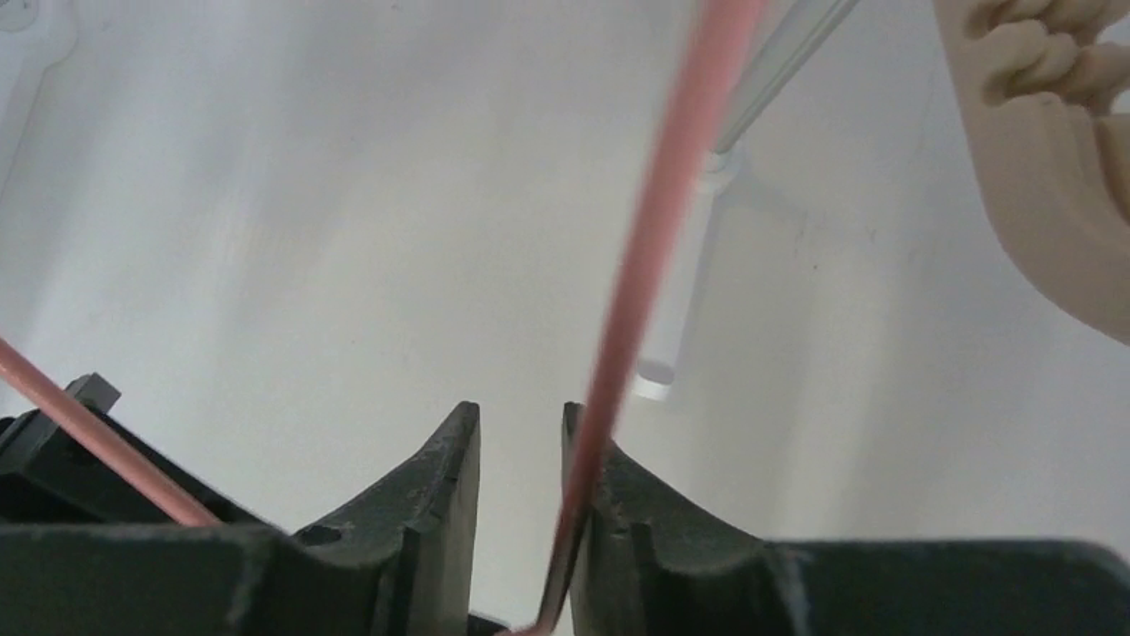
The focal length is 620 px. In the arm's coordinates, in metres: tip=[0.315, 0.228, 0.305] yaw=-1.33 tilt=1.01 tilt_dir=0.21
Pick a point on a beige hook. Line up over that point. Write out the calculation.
Beige hook: pixel (1039, 78)
Where the gripper would land: (506, 416)
Gap right in the picture ~ 0.095 m
Gap up in the picture ~ 0.062 m
Picture right, in the arm's axes = (cos(yaw), sin(yaw)) = (cos(-1.33), sin(-1.33)) = (0.238, -0.971)
Picture up, in the arm's axes = (-sin(yaw), cos(yaw)) = (0.971, 0.238)
Move = gap right * picture right + gap up * picture up = 0.095 * (0.238, -0.971) + 0.062 * (0.971, 0.238) = (0.083, -0.077) m
New position = tip + move = (0.315, 0.228) + (0.083, -0.077) = (0.398, 0.151) m
Length of the move = sqrt(0.083**2 + (-0.077)**2) = 0.113 m
Lined up before moving (within 0.02 m)? 0.113 >= 0.02, so no
